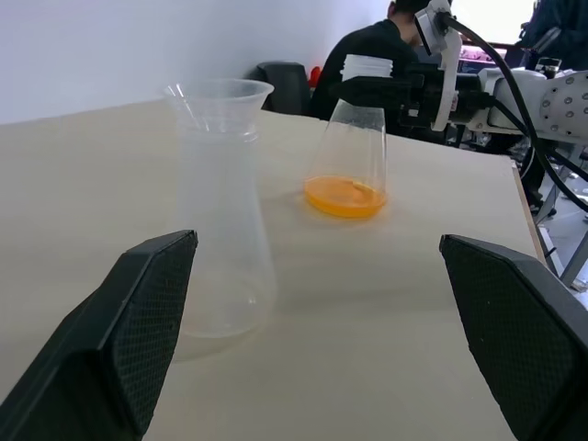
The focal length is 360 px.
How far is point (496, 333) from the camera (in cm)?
7.4
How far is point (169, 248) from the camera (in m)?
0.08
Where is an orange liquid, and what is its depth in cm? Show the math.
Pixel: (340, 197)
Edge pixels: (306, 197), (385, 197)
Size in pixels = 385 − 306 = 79 px
Physical size ≈ 8.5 cm
Depth = focal length × physical size / size in pixels = 360 × 8.5 / 79 = 38.7 cm
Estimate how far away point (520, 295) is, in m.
0.07
